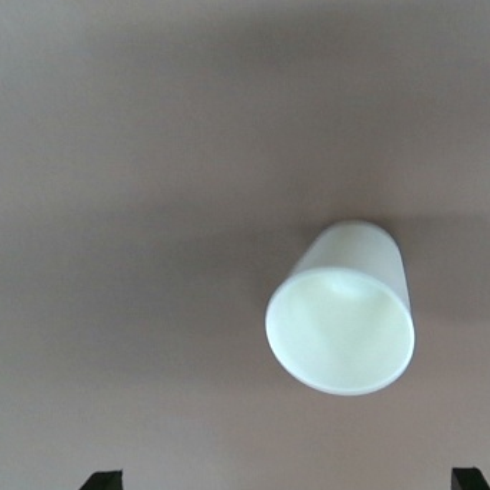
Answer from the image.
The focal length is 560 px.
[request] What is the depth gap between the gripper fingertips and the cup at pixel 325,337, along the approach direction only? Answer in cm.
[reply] 14.8 cm in the pointing direction.
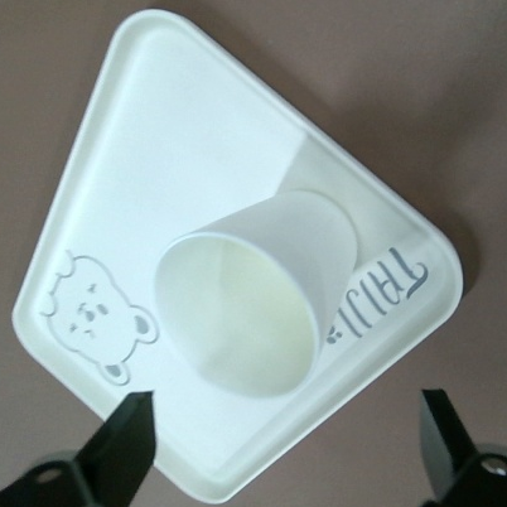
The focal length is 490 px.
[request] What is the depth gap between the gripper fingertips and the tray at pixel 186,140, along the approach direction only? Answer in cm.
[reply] 11.0 cm in the pointing direction.
